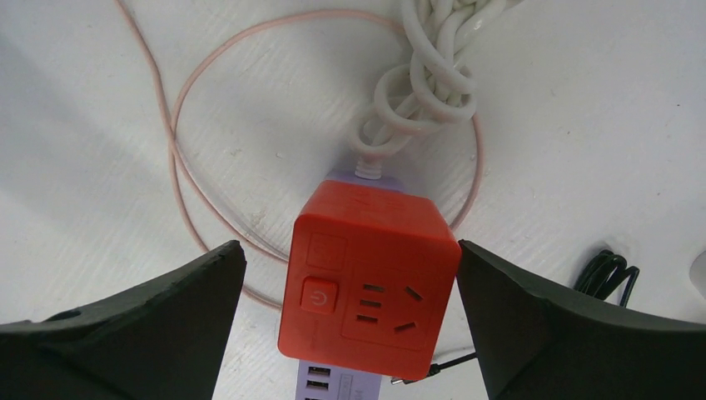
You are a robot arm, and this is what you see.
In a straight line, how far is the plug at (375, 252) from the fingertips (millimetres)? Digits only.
27

